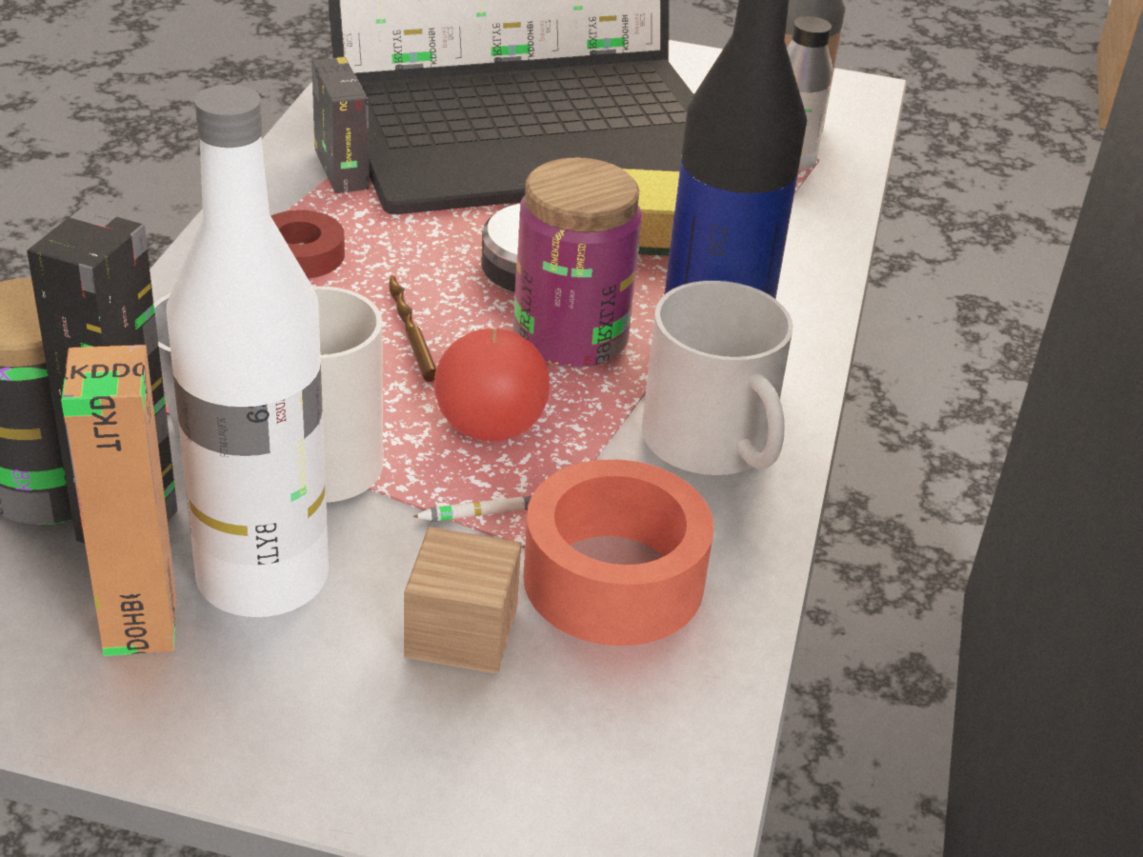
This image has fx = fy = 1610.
**Question:** Say the depth of the box seen at <340, 125>.
1. 2579mm
2. 1228mm
3. 585mm
4. 278mm
**Answer:** 2.

**Question:** Which object lies further away from the lens, the block seen at <461, 600> or the surface at <663, 230>?
1. the block seen at <461, 600>
2. the surface at <663, 230>
**Answer:** 2.

**Question:** Measure the straight-line distance from the box seen at <340, 125> to the block seen at <461, 600>.
1. 1045mm
2. 511mm
**Answer:** 2.

**Question:** How far is the surface at <787, 423> away from the bottle seen at <248, 381>?
1. 221mm
2. 119mm
3. 411mm
**Answer:** 3.

